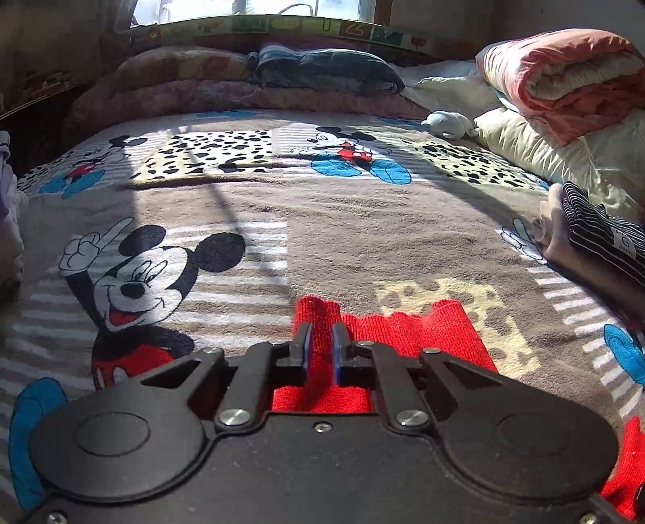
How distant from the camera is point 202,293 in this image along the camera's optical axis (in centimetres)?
24.6

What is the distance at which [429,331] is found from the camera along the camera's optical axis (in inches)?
8.67

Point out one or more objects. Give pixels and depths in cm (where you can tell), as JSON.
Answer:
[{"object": "red knit garment", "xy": [423, 335], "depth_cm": 21.6}, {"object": "rolled pink quilt", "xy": [564, 77]}, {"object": "small plush toy", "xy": [448, 123], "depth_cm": 79.7}, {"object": "Mickey Mouse blanket", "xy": [363, 242], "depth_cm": 33.2}]

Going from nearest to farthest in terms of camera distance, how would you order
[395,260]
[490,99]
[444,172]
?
[395,260] → [444,172] → [490,99]

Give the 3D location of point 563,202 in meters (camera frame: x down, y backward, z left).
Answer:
(-0.098, -0.383, -0.404)

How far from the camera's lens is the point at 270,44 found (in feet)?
3.366

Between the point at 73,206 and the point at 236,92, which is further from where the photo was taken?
the point at 236,92

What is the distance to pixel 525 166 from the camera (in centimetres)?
70.2

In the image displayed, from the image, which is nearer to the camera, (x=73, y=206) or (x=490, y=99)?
(x=73, y=206)

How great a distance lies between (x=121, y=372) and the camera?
0.569ft

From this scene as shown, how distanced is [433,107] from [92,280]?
3.820 ft

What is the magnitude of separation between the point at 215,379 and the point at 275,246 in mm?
237

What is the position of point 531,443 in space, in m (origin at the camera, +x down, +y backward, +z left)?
(0.040, -0.045, -0.045)

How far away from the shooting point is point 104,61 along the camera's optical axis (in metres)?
0.938

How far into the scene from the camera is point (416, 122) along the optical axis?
0.943m

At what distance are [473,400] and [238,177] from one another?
44.0cm

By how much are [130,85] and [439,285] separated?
1251mm

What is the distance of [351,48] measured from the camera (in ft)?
3.910
